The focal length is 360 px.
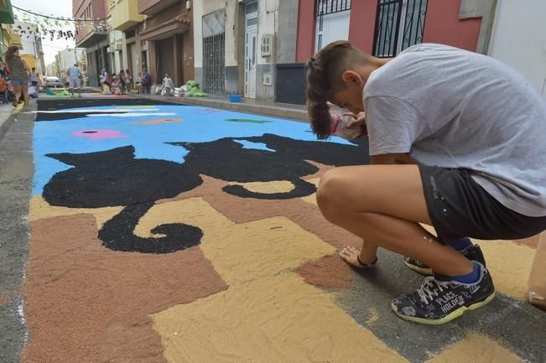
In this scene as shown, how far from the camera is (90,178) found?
2637 millimetres

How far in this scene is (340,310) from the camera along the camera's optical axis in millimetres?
1263

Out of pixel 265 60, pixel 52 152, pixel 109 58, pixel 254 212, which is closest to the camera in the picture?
pixel 254 212

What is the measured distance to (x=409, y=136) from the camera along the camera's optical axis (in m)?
1.11

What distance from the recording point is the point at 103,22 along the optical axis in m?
25.9

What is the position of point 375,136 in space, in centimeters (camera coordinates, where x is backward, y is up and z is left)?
(-115, 14, -33)

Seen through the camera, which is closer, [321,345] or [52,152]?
[321,345]

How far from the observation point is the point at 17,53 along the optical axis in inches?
316

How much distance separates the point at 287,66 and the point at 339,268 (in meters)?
9.00

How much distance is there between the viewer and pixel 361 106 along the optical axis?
1355 mm

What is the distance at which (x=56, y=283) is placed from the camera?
1.34m

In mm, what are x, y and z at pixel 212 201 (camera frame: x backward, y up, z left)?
(-2246, -126, 378)

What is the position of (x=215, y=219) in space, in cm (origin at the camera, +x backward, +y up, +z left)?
(-198, -21, 32)

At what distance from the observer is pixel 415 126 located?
111cm

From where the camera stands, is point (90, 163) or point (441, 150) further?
point (90, 163)

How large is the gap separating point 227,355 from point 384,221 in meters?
0.64

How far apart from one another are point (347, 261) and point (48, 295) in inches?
45.7

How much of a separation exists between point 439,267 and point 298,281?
0.52 m

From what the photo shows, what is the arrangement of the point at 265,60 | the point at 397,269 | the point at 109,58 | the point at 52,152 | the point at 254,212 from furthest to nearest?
the point at 109,58 → the point at 265,60 → the point at 52,152 → the point at 254,212 → the point at 397,269

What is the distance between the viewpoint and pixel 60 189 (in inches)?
93.7

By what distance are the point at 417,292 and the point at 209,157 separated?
98.8 inches

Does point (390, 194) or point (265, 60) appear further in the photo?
point (265, 60)

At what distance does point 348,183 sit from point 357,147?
10.2 feet
